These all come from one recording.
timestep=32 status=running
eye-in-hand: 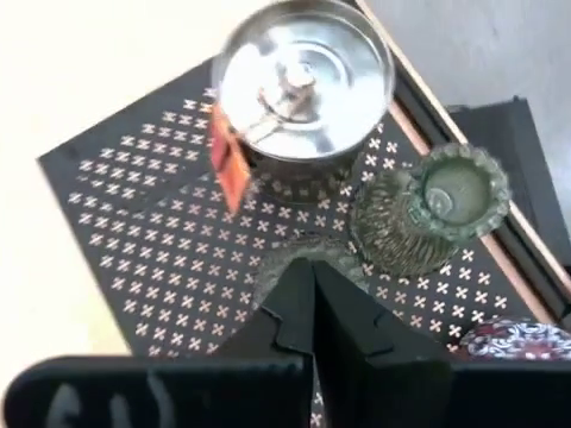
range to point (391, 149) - 24.9 centimetres
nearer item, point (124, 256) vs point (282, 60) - Point (282, 60)
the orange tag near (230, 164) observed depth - 16.5 centimetres
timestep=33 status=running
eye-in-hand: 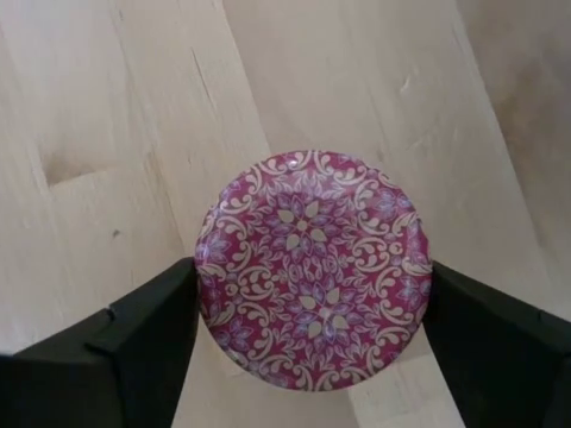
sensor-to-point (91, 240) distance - 16.1 centimetres
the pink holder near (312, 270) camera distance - 9.8 centimetres
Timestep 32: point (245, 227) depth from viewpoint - 24.4 centimetres
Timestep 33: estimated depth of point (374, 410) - 15.9 centimetres
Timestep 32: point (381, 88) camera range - 16.1 centimetres
